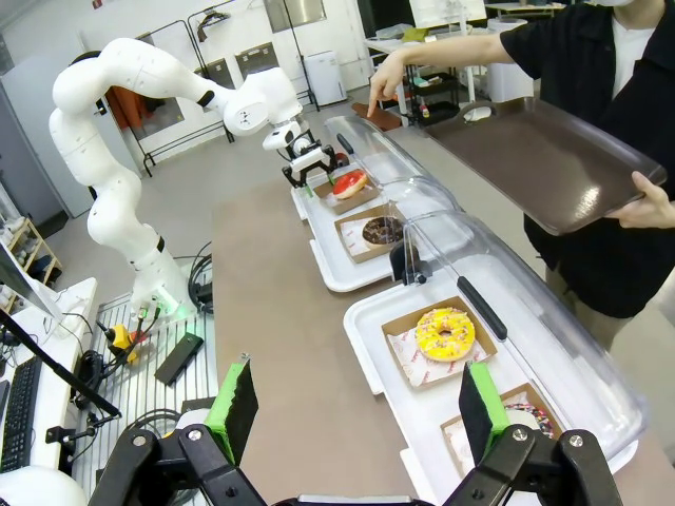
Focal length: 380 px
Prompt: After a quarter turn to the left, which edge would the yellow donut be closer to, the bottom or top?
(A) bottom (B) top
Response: B

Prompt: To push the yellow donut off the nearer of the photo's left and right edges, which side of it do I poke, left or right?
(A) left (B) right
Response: A

